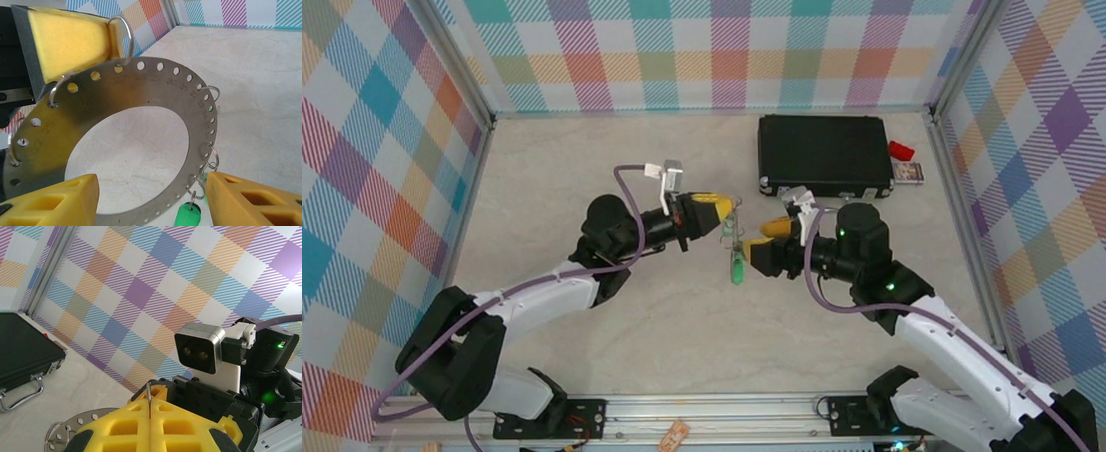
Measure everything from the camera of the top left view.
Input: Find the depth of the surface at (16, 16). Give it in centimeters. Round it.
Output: 10
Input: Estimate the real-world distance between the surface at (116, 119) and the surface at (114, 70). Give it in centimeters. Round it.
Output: 46
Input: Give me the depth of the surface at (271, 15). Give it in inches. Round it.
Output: 21
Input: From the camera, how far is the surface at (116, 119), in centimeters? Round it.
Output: 54
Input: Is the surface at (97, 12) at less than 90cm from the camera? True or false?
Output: True
